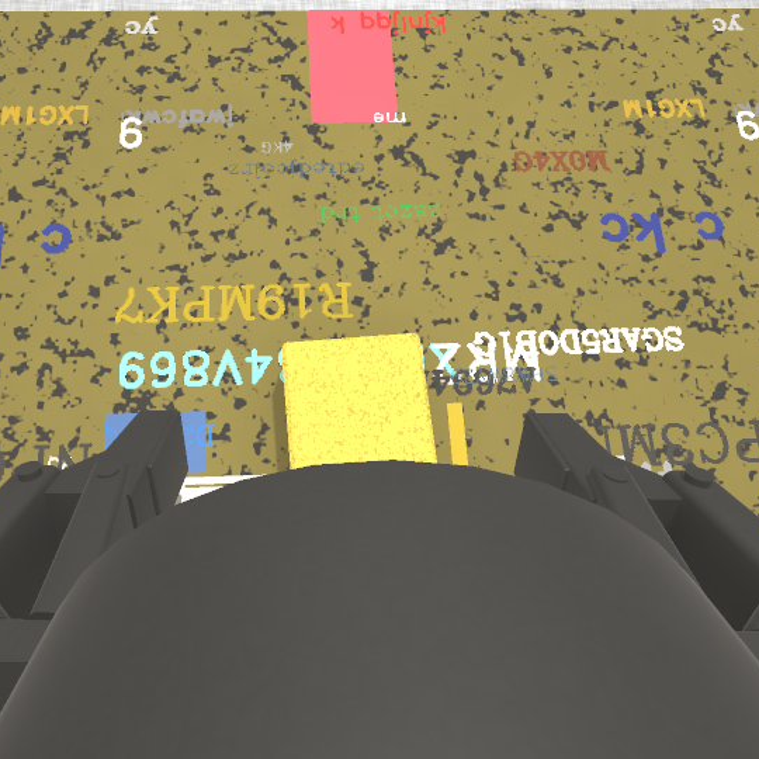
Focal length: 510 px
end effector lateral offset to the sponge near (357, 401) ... 0.7 centimeters right
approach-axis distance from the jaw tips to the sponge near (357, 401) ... 8.1 centimeters
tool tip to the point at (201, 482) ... 12.5 centimeters
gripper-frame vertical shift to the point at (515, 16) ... 12.4 centimeters up
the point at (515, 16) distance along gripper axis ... 25.3 centimeters
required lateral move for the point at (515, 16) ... right
